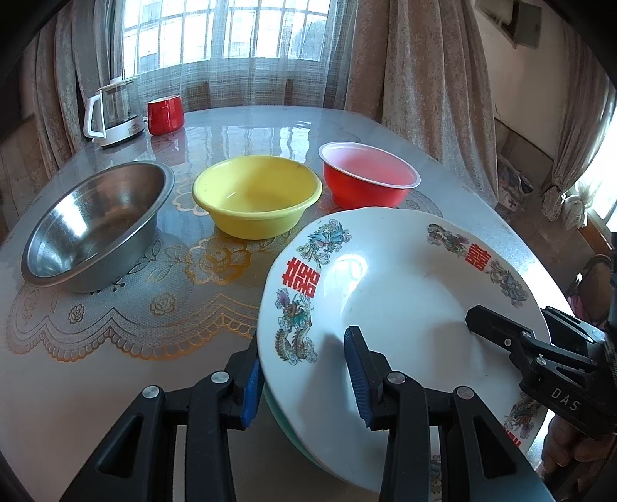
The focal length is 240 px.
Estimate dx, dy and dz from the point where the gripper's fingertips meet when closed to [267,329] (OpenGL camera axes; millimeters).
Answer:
(-17, 9, 30)

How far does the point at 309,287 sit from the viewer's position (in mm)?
134

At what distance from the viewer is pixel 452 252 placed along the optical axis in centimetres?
16.7

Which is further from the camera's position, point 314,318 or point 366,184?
point 366,184

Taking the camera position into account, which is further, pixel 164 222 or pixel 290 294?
pixel 164 222

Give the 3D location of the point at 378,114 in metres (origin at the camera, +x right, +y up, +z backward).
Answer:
(0.310, 0.669, -0.832)

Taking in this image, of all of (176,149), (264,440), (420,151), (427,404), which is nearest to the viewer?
(427,404)

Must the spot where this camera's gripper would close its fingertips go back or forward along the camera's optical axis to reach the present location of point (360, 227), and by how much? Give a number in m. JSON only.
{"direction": "forward", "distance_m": 0.033}

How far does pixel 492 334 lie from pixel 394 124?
37.08 inches

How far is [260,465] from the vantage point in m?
0.094

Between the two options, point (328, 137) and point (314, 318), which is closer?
point (314, 318)

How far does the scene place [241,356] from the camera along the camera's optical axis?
91 mm

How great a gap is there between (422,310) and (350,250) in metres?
0.069

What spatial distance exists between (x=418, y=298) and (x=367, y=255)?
0.165 ft

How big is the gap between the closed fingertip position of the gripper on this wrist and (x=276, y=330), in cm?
3.1

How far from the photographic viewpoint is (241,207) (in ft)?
0.751

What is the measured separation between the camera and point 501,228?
0.309 m

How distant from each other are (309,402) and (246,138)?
44.5 centimetres

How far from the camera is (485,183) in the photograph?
1.015 m

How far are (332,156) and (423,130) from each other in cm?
78.6

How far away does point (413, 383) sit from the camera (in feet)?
0.234

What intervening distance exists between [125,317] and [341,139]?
0.475 metres

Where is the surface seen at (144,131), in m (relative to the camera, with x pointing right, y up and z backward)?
(-0.427, 0.362, -0.434)

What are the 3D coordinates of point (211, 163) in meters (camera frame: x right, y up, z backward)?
(-0.141, 0.158, -0.307)

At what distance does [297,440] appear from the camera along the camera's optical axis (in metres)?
0.072

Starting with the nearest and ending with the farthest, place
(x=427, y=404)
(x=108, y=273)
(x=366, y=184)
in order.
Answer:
(x=427, y=404), (x=108, y=273), (x=366, y=184)

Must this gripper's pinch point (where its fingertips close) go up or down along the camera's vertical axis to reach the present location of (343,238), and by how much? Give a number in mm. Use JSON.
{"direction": "up", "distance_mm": 56}
